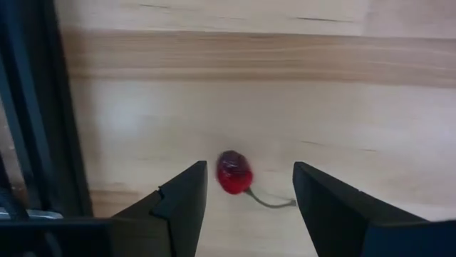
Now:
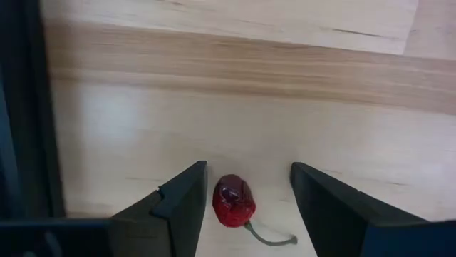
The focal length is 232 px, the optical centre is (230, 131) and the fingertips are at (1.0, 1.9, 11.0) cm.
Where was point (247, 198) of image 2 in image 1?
[246, 169]
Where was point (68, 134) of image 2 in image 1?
[87, 124]
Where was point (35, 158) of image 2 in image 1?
[62, 145]
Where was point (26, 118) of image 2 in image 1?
[53, 111]
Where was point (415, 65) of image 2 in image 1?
[373, 43]
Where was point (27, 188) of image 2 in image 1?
[57, 170]
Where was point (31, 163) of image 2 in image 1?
[59, 150]
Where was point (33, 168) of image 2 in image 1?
[60, 153]
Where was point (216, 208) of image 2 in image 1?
[219, 179]
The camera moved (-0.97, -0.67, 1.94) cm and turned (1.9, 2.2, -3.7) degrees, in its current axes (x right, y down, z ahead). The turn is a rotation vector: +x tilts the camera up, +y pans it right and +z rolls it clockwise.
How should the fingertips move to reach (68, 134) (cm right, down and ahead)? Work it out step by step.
Same point in image 1: (87, 124)
Lens distortion: small
With the camera's turn undone = (87, 124) rotated by (-1.9, -2.2, 3.7) degrees = (75, 122)
Parallax in y = 122 − 134 = -12 px
Pixels from centre = 122 − 131 = -9 px
Depth = (focal length × move down − pixels from centre × move ahead) ÷ parallax = (232 × (-0.67) − (-9) × 1.94) ÷ (-12) = (-155.44 − (-17.46)) ÷ (-12) = -137.98 ÷ (-12) = 11.5 cm
Right of the camera = (x − centre x) × depth ÷ focal length = (68 − 230) × 11.5 ÷ 232 = -8.0 cm
Down from the camera = (y − centre y) × depth ÷ focal length = (134 − 131) × 11.5 ÷ 232 = 0.1 cm
From the fingertips = (right, down, depth) − fingertips = (-8.0, 0.1, 11.5) − (1.0, 1.9, 11.0) = (-9.0, -1.8, 0.5) cm
Between the fingers? no
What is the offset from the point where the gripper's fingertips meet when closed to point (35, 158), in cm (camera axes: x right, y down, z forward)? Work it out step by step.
Same point in image 1: (62, 145)
Lens distortion: small
With the camera's turn undone = (62, 145) rotated by (-1.9, -2.2, 3.7) degrees = (47, 142)
Parallax in y = 142 − 158 = -16 px
Pixels from centre = 142 − 131 = 11 px
Depth = (focal length × move down − pixels from centre × move ahead) ÷ parallax = (232 × (-0.67) − 11 × 1.94) ÷ (-16) = (-155.44 − 21.34) ÷ (-16) = -176.78 ÷ (-16) = 11.0 cm
Right of the camera ≈ -9.4 cm
Down from the camera ≈ 1.3 cm
From the fingertips = (right, down, depth) − fingertips = (-9.4, 1.3, 11.0) − (1.0, 1.9, 11.0) = (-10.4, -0.6, 0.0) cm
Between the fingers? no
